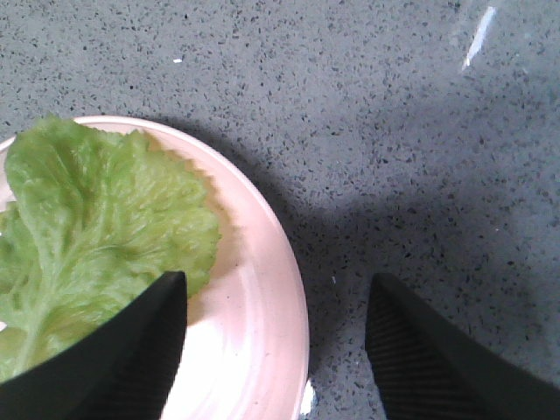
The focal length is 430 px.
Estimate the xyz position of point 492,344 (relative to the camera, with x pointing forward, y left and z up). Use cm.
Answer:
(19.5, -9.5, -6.6)

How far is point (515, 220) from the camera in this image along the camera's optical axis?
0.665 ft

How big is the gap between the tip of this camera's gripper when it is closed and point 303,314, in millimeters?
63

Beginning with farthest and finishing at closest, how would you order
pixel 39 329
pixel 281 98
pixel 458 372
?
pixel 281 98, pixel 39 329, pixel 458 372

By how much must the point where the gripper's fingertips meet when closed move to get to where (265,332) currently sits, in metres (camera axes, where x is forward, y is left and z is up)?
(0.073, 0.006, -0.031)

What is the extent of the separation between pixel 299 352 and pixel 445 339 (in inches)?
4.07

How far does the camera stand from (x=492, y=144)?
0.691 feet

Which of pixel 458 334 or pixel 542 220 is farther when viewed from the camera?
pixel 542 220

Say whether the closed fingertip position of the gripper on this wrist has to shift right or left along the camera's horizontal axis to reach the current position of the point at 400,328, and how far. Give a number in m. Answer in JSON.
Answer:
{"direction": "right", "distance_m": 0.026}

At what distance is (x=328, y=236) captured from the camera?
0.688 feet

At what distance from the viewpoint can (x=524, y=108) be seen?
21.2 centimetres

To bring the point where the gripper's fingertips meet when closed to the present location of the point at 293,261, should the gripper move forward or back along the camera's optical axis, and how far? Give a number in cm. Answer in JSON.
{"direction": "forward", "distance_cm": 6.5}

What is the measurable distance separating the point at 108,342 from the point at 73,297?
0.13 metres

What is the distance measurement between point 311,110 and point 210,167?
0.06m

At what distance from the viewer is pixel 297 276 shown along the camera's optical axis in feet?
0.60

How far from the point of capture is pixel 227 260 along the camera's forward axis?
0.669 ft

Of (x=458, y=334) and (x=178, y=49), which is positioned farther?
(x=178, y=49)

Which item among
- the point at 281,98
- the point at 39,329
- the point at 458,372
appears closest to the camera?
the point at 458,372

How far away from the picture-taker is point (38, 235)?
0.20 meters

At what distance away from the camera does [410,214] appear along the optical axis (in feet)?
0.68

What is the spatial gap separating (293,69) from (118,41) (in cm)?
10.1

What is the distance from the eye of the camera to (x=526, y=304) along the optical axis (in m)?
0.20

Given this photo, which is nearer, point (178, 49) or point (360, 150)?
point (360, 150)

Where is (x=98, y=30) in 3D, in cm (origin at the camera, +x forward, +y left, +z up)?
(24.8, 10.3, 9.4)

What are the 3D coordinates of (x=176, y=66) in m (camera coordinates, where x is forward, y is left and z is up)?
(0.236, 0.056, 0.071)

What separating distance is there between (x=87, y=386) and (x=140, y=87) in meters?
0.20

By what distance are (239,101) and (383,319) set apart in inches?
6.01
